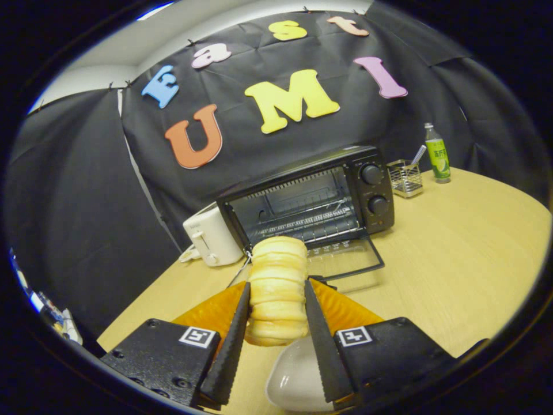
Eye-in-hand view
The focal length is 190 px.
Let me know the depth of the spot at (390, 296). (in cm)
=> 17.5 centimetres
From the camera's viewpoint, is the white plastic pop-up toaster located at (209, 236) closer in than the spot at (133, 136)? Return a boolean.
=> true
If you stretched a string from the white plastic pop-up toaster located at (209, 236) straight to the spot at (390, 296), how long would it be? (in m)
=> 0.390 metres
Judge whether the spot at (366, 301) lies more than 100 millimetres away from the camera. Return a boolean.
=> true
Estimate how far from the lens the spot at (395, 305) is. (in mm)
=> 158 millimetres
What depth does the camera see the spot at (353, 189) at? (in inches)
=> 12.1 inches
